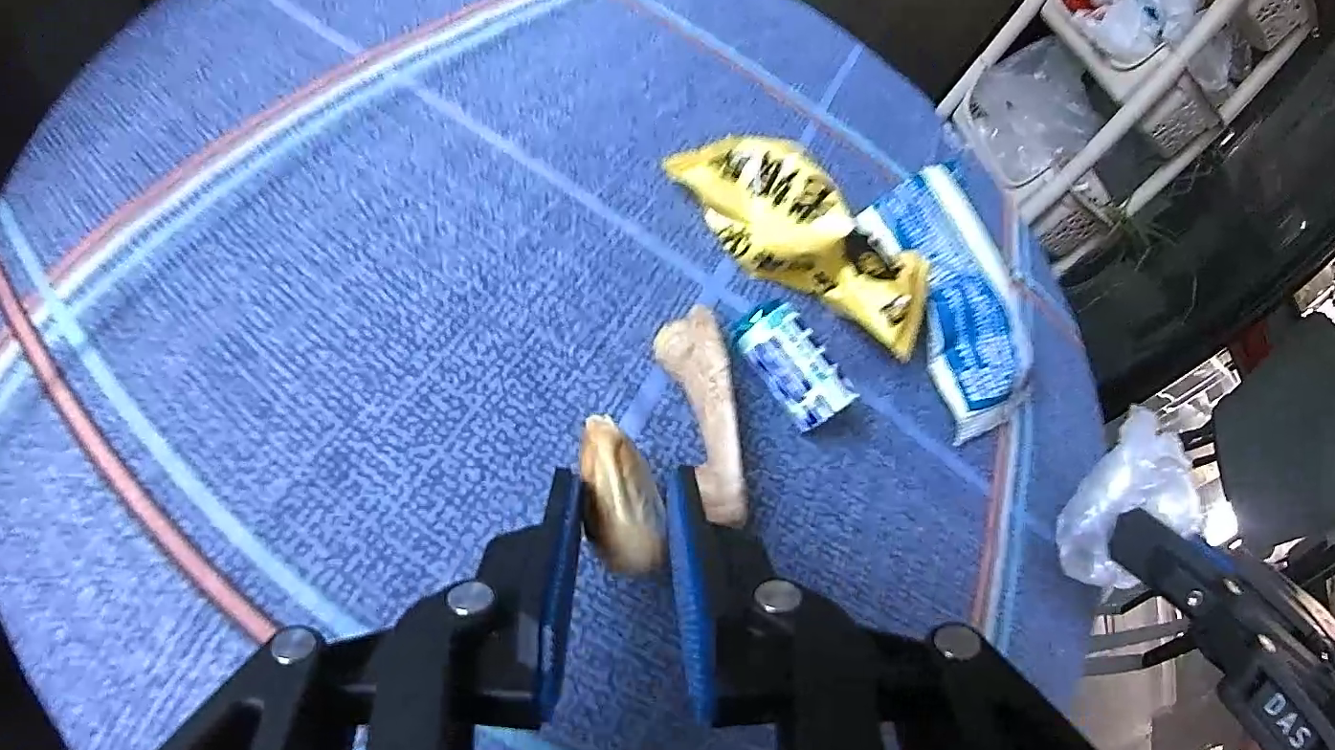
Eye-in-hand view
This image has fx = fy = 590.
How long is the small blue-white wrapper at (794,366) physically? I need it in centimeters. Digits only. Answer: 4.2
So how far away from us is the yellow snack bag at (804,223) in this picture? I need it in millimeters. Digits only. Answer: 194
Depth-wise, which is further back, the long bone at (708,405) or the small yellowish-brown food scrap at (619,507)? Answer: long bone
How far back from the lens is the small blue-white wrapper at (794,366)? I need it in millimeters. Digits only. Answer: 175
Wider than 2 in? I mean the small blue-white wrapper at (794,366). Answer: no
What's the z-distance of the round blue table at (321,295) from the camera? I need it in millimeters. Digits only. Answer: 150
